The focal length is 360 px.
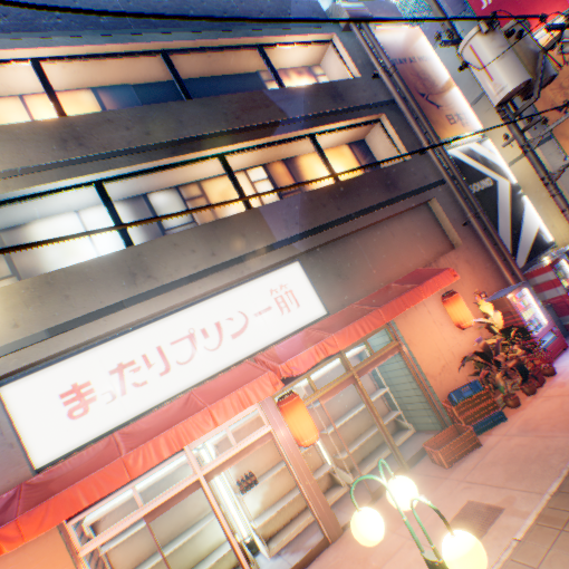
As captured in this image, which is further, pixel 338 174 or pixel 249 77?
pixel 249 77

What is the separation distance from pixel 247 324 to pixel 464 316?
5.25 meters

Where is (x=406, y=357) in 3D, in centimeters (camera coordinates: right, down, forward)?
(298, 181, 859)

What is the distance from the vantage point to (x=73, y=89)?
28.9 ft

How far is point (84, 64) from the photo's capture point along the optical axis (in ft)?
27.7

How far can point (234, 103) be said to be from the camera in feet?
30.1

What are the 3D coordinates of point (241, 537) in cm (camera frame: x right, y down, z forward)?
(-94, 554, 741)

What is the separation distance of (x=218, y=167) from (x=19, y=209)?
434 cm

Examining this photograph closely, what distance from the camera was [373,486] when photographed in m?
7.61

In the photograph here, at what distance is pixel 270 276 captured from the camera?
8075mm

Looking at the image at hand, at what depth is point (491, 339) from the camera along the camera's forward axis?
863 cm

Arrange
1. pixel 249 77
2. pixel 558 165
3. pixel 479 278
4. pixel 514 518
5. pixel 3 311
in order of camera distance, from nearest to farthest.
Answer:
pixel 514 518, pixel 3 311, pixel 479 278, pixel 249 77, pixel 558 165

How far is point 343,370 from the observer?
9760 mm

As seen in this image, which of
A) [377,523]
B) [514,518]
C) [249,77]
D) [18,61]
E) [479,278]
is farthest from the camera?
[249,77]

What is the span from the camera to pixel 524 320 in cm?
930

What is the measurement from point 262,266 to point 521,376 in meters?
5.91

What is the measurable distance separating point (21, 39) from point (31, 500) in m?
8.61

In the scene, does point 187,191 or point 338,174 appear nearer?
point 338,174

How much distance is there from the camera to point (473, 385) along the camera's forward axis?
7.33 meters

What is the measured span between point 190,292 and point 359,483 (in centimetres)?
589

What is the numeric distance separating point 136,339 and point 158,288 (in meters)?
1.04

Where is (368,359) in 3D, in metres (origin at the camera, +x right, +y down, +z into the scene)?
(1.95, 1.77, 8.16)

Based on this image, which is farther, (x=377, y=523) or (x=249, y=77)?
(x=249, y=77)
